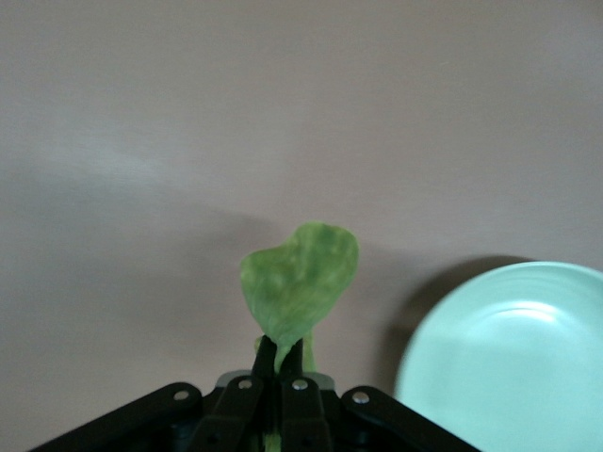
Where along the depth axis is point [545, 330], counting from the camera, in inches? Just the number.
10.8

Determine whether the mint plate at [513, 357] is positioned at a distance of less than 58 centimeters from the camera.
Yes.

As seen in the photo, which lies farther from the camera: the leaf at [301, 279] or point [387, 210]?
point [387, 210]

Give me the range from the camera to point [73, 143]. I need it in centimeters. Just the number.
26.8

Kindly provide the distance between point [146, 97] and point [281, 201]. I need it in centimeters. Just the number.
12.7

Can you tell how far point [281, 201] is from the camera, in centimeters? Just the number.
27.1

